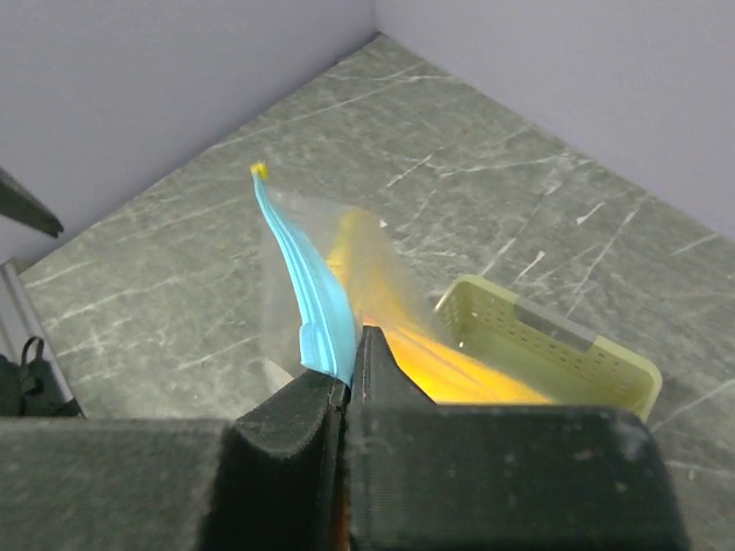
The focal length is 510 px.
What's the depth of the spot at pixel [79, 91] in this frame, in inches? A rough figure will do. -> 26 inches or so.
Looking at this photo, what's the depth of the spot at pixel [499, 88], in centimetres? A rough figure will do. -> 75 centimetres or so.
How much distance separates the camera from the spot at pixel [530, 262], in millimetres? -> About 608 millimetres from the camera.
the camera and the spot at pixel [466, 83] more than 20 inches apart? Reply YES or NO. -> YES
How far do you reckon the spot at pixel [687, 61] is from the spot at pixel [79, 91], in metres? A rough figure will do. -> I'd say 0.72 metres.
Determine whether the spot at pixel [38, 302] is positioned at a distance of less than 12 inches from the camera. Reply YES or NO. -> NO
